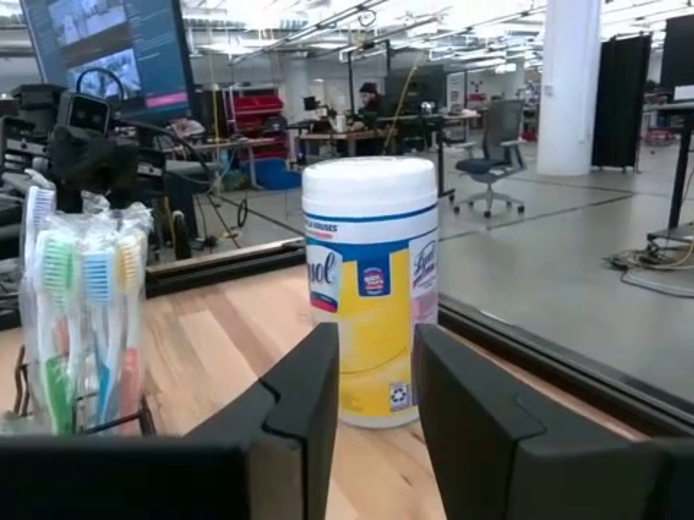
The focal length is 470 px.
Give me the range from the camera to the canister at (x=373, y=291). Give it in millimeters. That's 350 millimeters.
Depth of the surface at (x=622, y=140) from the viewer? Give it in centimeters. Close to 608.2 centimeters.
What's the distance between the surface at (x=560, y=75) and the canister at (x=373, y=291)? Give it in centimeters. Just about 619.5 centimeters.
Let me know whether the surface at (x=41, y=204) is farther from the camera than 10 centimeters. yes
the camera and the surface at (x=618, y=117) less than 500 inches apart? yes
